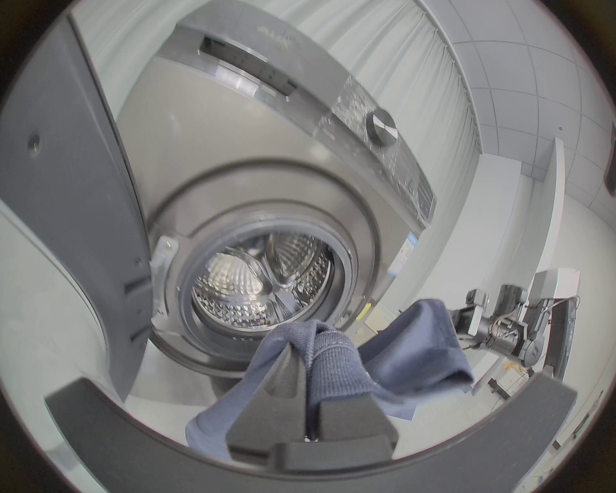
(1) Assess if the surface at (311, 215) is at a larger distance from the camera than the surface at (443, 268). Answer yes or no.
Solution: no
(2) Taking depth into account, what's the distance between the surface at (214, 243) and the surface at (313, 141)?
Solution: 17.3 cm
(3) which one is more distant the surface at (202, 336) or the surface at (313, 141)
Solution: the surface at (202, 336)
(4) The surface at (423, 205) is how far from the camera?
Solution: 32.9 cm
